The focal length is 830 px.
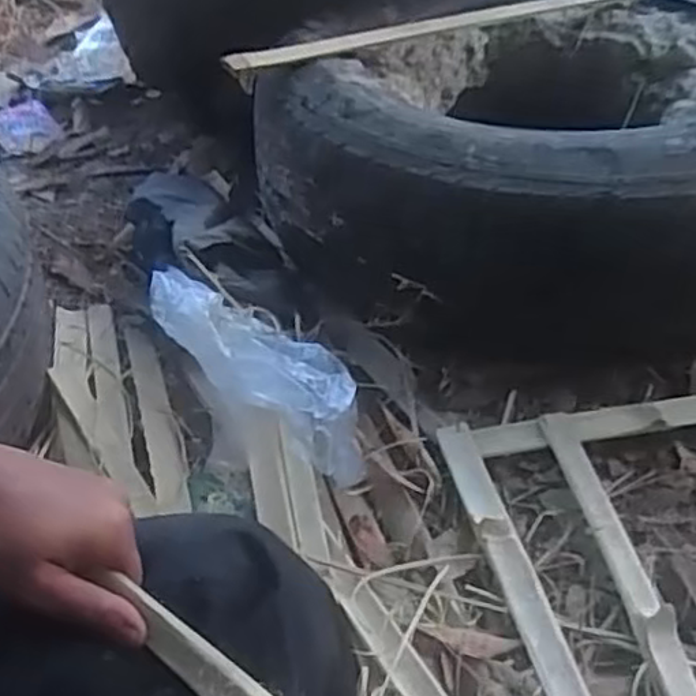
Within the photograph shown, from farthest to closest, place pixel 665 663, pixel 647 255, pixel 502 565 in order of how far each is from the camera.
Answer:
1. pixel 647 255
2. pixel 502 565
3. pixel 665 663

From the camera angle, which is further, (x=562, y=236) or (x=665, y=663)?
(x=562, y=236)

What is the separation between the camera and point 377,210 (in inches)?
28.36

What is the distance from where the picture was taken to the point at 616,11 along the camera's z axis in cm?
98.5

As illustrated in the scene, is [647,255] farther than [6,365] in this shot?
Yes

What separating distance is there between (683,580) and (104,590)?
436 mm

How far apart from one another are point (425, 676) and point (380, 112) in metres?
0.458

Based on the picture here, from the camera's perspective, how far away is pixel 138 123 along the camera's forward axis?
1.213 m

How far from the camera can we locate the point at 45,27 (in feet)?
4.653

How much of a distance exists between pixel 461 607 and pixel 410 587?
0.040 m

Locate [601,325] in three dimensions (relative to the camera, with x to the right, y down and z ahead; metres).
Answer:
(0.214, -0.014, 0.743)

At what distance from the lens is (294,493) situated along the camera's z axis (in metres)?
0.665

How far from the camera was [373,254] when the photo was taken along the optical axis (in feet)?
2.466

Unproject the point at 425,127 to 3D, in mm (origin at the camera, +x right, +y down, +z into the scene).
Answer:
(60, -176, 724)

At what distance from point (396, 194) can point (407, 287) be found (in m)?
0.075

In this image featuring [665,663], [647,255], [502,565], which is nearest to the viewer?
[665,663]

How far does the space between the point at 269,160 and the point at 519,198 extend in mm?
266

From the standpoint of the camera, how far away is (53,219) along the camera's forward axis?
3.238ft

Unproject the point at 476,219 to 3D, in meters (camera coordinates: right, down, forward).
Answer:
(0.100, -0.098, 0.698)

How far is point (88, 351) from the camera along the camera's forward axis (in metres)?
0.763

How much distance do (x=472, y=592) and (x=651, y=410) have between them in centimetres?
24.0

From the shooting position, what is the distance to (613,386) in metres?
0.750

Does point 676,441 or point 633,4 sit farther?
point 633,4
